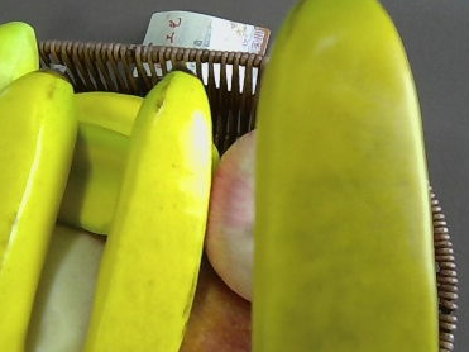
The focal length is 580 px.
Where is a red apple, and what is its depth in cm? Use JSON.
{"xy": [230, 222], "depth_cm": 23.9}
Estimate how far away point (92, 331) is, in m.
0.22
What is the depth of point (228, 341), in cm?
24.6
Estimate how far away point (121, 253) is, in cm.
22.4
